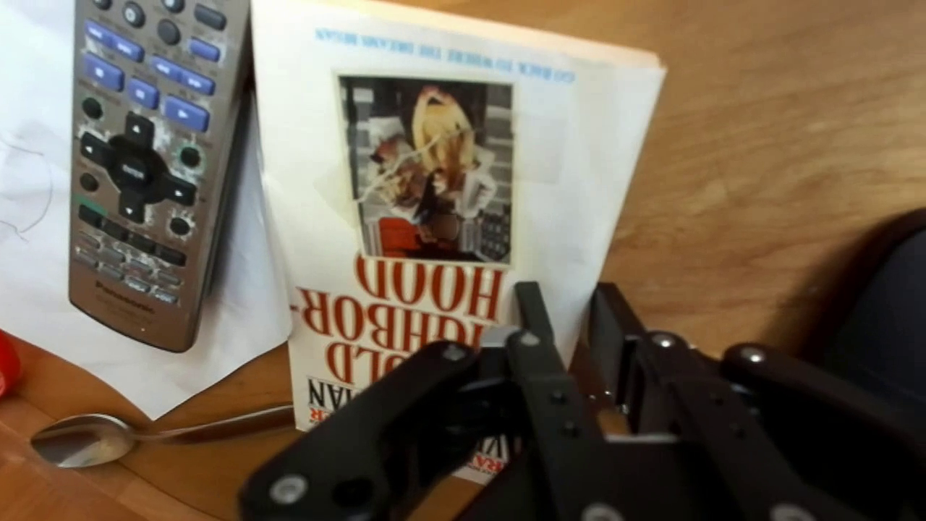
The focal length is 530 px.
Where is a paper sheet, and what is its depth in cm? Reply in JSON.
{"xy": [155, 377], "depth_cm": 27.8}
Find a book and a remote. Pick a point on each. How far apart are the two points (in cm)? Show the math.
Book: at (454, 125), depth ≈ 14.2 cm
Remote: at (162, 49), depth ≈ 14.9 cm
Gap across the image ≈ 8.5 cm
Depth gap = 14.9 - 14.2 = 0.7 cm
Distance = √(gap across the image² + depth gap²) = √(8.5² + 0.7²) = 8.5 cm
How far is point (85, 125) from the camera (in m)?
0.17
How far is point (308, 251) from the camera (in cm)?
17.6
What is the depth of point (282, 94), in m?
0.15
